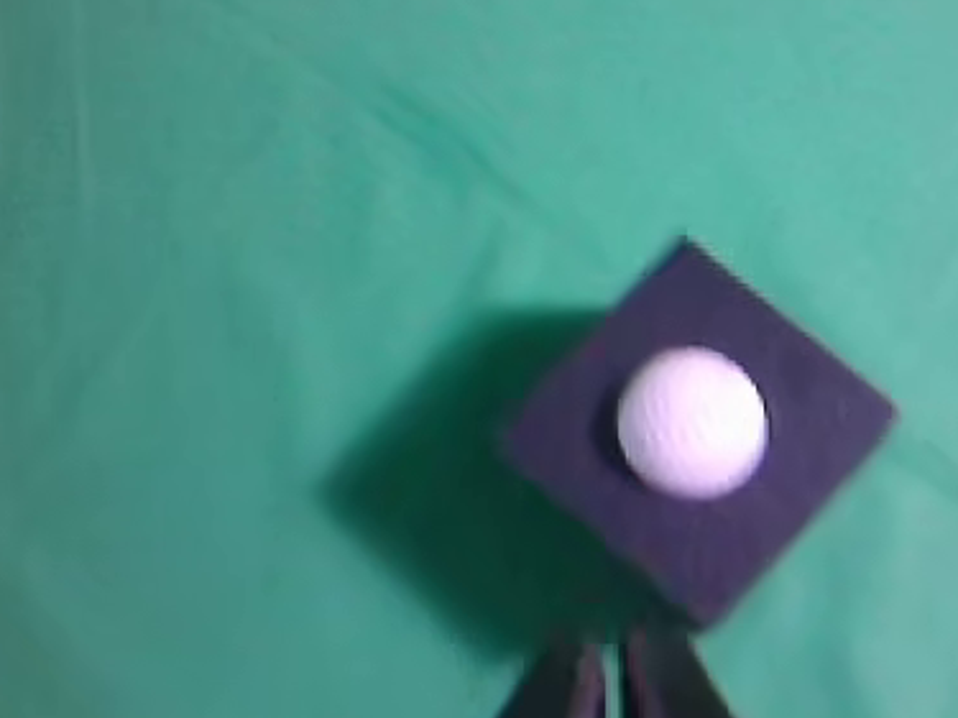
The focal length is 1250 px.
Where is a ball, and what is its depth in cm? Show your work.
Pixel: (688, 422)
Edge pixels: (616, 424), (767, 424)
Apparent size = 767 - 616 = 151 px
Physical size ~ 4.4 cm
Distance from the camera = focal length * physical size / apparent size = 1250 * 4.4 / 151 = 36.4 cm
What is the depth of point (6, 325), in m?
0.492
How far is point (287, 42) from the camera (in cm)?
50.7
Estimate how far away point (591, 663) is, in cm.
10.8
